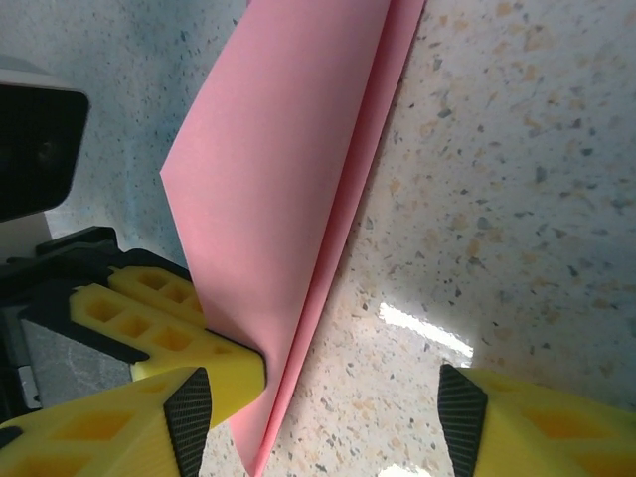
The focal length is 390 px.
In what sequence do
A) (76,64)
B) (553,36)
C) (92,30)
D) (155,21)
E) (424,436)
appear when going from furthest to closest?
(76,64), (92,30), (155,21), (424,436), (553,36)

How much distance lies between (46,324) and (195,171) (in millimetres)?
59

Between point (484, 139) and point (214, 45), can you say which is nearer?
point (484, 139)

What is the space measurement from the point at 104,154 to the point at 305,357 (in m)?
0.204

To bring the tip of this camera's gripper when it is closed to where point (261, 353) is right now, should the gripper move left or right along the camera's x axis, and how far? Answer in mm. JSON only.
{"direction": "left", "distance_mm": 20}

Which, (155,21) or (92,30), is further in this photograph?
(92,30)

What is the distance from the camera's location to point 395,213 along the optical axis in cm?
10.7

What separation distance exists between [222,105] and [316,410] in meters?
0.109

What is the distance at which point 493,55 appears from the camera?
3.27 inches

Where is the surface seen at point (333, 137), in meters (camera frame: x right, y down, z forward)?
(0.004, -0.027, 0.102)

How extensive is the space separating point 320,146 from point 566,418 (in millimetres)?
79

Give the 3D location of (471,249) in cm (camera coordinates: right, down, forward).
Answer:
(3.7, 0.2, 9.3)

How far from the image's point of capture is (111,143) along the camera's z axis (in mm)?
240

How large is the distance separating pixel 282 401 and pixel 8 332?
8.6cm

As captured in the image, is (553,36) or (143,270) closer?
(553,36)

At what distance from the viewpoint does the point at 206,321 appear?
128 mm

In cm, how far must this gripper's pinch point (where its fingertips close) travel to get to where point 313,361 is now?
4.8

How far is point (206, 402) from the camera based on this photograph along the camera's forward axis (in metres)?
0.092

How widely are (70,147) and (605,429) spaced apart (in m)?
0.156

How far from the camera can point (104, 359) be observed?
0.339ft

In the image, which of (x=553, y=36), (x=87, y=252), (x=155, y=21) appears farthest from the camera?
(x=155, y=21)

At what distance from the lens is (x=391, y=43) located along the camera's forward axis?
96 millimetres

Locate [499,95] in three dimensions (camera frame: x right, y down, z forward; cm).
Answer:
(3.9, -3.2, 8.4)

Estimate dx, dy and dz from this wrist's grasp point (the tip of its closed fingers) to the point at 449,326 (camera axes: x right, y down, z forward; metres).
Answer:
(0.032, -0.013, 0.007)

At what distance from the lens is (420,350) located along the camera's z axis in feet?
0.353

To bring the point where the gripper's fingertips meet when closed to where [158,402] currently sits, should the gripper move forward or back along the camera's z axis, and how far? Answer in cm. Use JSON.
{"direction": "back", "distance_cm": 2.2}

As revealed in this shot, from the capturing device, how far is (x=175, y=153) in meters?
0.106
